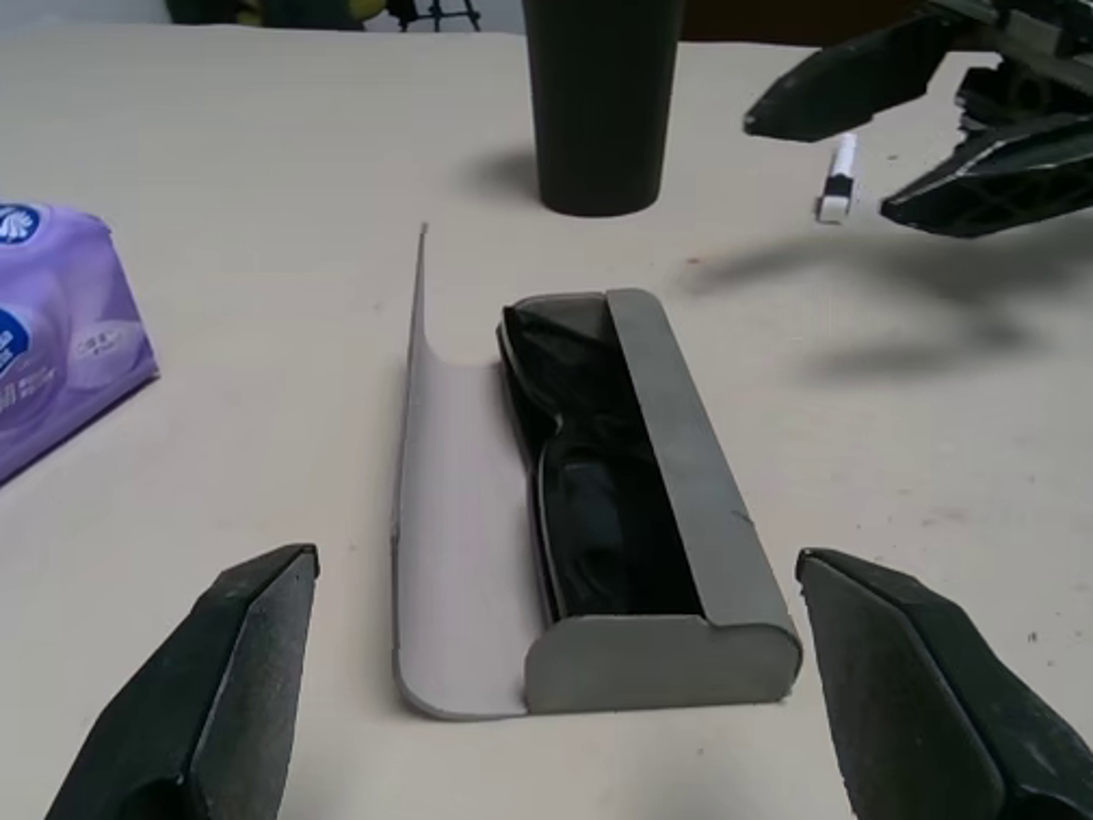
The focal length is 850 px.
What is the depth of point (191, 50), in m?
0.814
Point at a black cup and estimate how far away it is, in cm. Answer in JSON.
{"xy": [602, 16], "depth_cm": 34.4}
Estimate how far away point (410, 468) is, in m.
0.246
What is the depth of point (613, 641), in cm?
17.2
